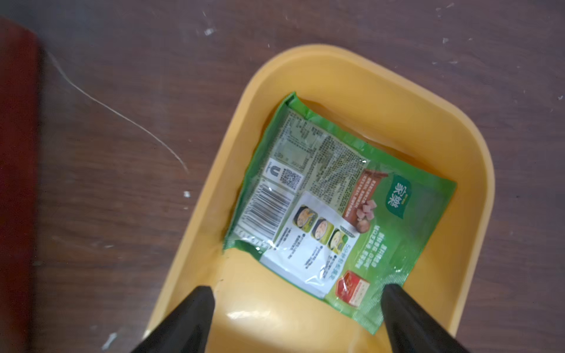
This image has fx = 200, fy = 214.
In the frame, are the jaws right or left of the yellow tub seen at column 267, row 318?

right

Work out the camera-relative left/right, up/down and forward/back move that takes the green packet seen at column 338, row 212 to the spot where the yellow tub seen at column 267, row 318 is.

0.061 m left, 0.087 m down, 0.005 m forward

